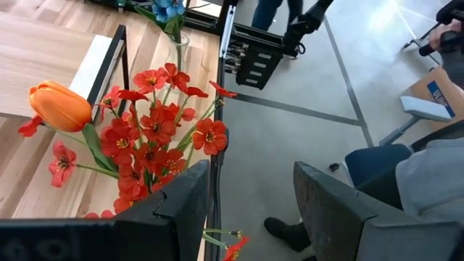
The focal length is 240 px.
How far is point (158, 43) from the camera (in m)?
0.679
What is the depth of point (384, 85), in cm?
251.7
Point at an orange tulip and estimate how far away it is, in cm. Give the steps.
Location: (63, 109)
Opposite edges: (48, 123), (69, 90)
Size in the image = √((69 − 48)² + (123 − 90)²) = 39 px
Actual size ≈ 3.0 cm
Depth = focal length × actual size / size in the image = 240 × 3.0 / 39 = 18.5 cm
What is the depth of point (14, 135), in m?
0.430
